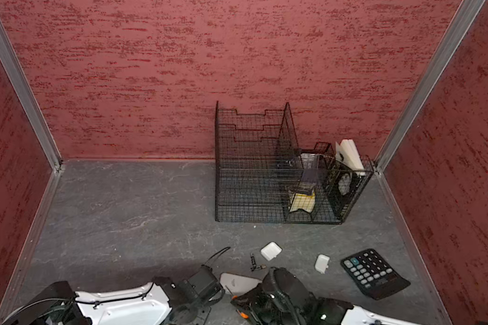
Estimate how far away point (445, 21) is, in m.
0.897
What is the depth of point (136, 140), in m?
1.207
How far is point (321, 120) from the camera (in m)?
1.140
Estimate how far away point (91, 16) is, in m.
0.882
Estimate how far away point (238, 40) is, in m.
0.924
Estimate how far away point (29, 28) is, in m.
0.911
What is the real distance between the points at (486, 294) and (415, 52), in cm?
66.1
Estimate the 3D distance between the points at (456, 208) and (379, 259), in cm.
23.8
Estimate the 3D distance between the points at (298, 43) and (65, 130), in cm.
79.9
